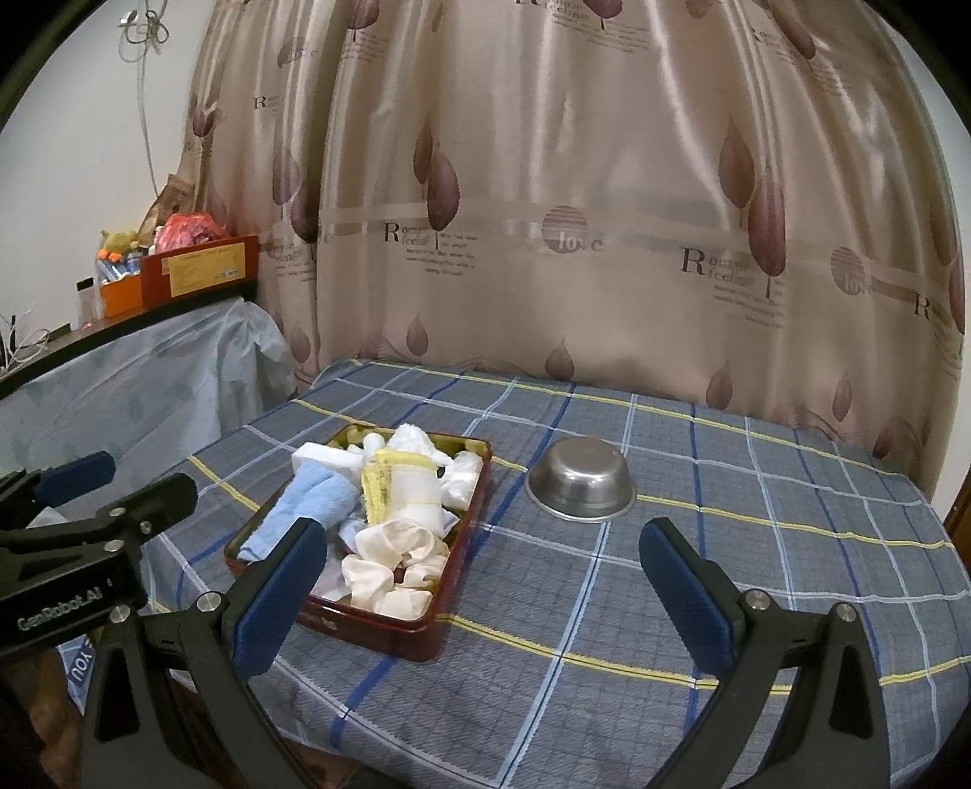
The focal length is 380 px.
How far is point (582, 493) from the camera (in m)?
0.358
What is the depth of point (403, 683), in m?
0.194
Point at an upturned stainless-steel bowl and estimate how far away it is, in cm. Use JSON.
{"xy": [579, 482], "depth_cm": 35.9}
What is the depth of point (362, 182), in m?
0.601
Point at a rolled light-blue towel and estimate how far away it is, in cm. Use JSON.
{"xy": [309, 507], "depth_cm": 26.4}
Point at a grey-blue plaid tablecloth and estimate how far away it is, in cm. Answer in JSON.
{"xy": [758, 546], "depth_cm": 29.2}
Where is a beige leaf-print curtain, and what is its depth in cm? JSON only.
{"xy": [577, 212], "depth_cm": 50.2}
